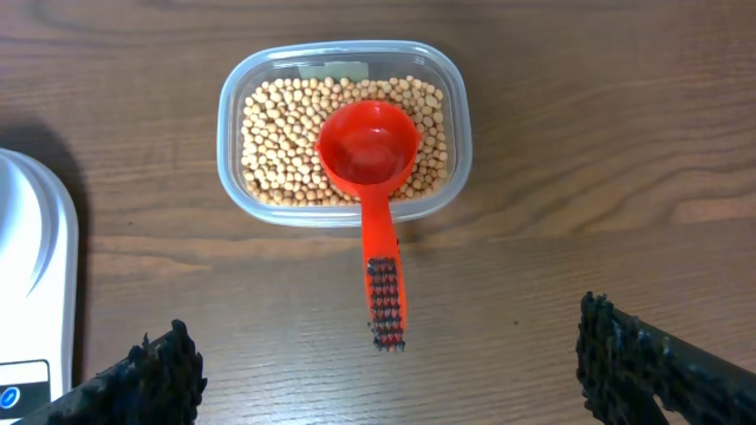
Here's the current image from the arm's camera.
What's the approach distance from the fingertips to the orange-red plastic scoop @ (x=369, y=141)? About 19.5 cm.
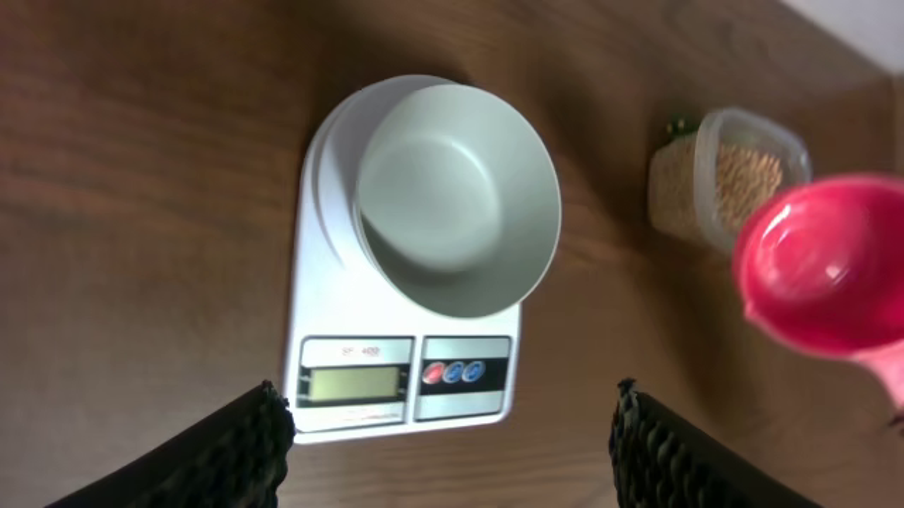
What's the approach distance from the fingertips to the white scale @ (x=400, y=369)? About 15.0 cm.
